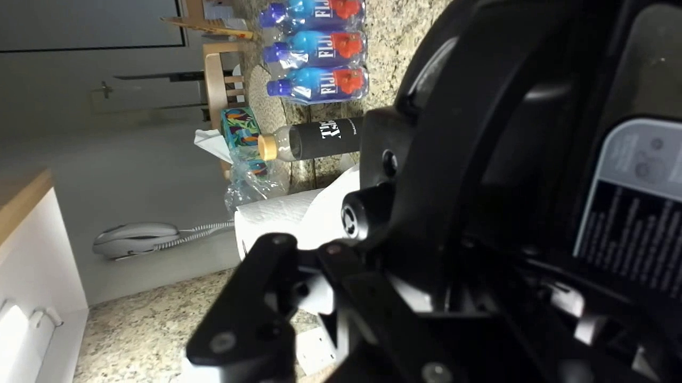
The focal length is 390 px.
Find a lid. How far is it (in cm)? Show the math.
Location: (266, 139)
Opposite edges: (267, 134), (267, 160)
Span in the image = 160 - 134 = 26 px
Actual span ≈ 4.8 cm
Depth = focal length · actual span / span in the image = 390 · 4.8 / 26 = 72.0 cm
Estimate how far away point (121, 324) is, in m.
0.72
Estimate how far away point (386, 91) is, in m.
0.72
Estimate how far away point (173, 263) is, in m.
0.95
